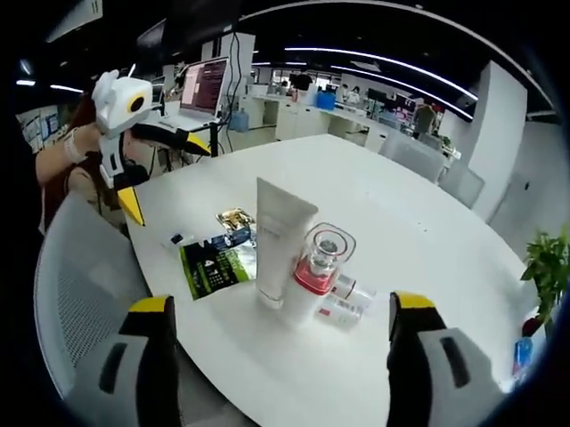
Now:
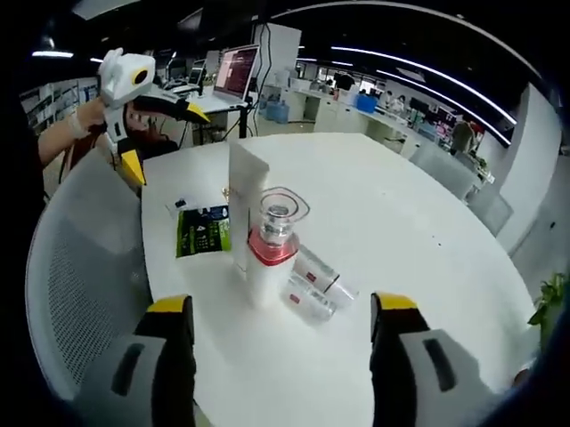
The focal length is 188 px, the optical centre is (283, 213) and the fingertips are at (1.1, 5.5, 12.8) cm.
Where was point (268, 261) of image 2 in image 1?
[319, 291]
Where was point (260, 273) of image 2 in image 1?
[304, 301]
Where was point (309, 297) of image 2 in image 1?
[337, 308]
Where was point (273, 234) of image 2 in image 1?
[323, 267]
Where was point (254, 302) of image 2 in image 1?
[291, 326]
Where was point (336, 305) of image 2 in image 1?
[361, 309]
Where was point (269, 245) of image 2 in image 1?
[318, 276]
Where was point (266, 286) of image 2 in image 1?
[309, 310]
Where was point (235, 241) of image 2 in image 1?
[266, 274]
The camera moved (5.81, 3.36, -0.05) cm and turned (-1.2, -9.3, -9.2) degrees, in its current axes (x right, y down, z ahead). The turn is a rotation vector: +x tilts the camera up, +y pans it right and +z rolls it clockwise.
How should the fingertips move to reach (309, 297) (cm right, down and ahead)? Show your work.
Match in image 1: (337, 308)
Lens distortion: too large to triangulate
Depth by eye ≈ 22.2 cm
Right of the camera ≈ 3.3 cm
Down from the camera ≈ 10.8 cm
From the fingertips = (right, down, depth) - fingertips = (3.3, 10.8, 22.2) - (1.1, 5.5, 12.8) = (2.2, 5.3, 9.4) cm
If I closed now, would that point be between the fingertips? no
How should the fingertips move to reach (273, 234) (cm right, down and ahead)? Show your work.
Match in image 1: (323, 267)
Lens distortion: small
Corrected for the turn = (323, 267) rotated by (1.2, 9.3, 9.2) degrees = (346, 274)
Disparity in x = 346 - 273 = 73 px
Pixels from centre = 346 - 283 = 63 px
Depth = (focal length · move right - pixels from centre · move ahead) / disparity = (188 · 5.81 - 63 · (-0.05)) / 73 = (1092.28 - (-3.15)) / 73 = 1095.43 / 73 = 15.0 cm
Right of the camera = (x - centre x) · depth / focal length = (273 - 283) · 15.0 / 188 = -0.8 cm
Down from the camera = (y - centre y) · depth / focal length = (234 - 213) · 15.0 / 188 = 1.7 cm
From the fingertips = (right, down, depth) - fingertips = (-0.8, 1.7, 15.0) - (1.1, 5.5, 12.8) = (-1.9, -3.8, 2.2) cm
If I closed now, would that point be between the fingertips? no
